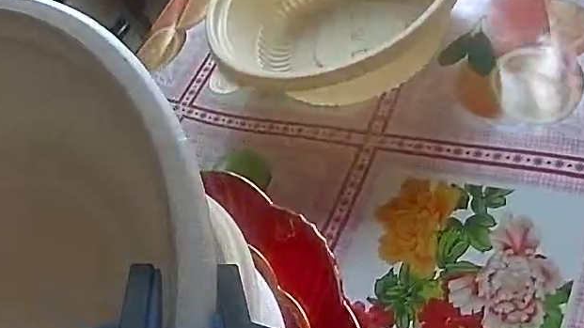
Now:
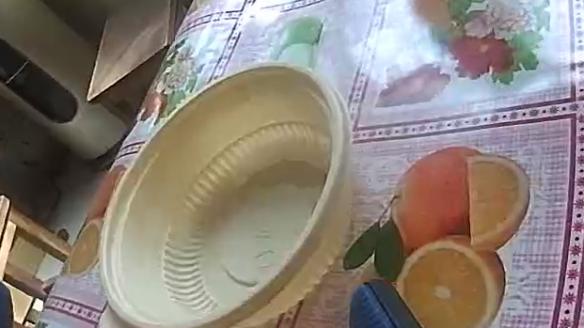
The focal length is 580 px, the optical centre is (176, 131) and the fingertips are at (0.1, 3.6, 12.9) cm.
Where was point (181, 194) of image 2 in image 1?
out of view
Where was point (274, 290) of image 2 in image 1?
[384, 59]
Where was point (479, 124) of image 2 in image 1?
out of view
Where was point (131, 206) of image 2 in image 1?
out of view
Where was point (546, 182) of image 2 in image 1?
out of view
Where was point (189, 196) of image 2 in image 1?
out of view
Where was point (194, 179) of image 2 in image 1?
out of view
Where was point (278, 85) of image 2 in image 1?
out of view
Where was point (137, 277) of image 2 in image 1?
[239, 48]
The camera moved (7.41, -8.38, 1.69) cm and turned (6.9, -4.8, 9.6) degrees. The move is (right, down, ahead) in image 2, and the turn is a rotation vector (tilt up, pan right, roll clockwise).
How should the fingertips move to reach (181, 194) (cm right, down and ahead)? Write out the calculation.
Same point in image 1: out of view, so can't triangulate
Depth by eye ≈ 31.9 cm
Right of the camera = (x - centre x) × depth / focal length = (181 - 176) × 31.9 / 580 = 0.3 cm
Down from the camera = (y - centre y) × depth / focal length = (194 - 131) × 31.9 / 580 = 3.5 cm
Offset = (right, down, depth) - fingertips = (0.3, 3.5, 31.9) - (0.1, 3.6, 12.9) = (0.2, -0.1, 19.0) cm
Is that point where the fingertips would close? no
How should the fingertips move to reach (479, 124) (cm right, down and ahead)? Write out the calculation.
Same point in image 1: out of view, so can't triangulate
Depth by eye ≈ 22.7 cm
Right of the camera ≈ 13.1 cm
Down from the camera ≈ -0.3 cm
Offset = (right, down, depth) - fingertips = (13.1, -0.3, 22.7) - (0.1, 3.6, 12.9) = (13.0, -3.9, 9.8) cm
Is that point where the fingertips would close? no
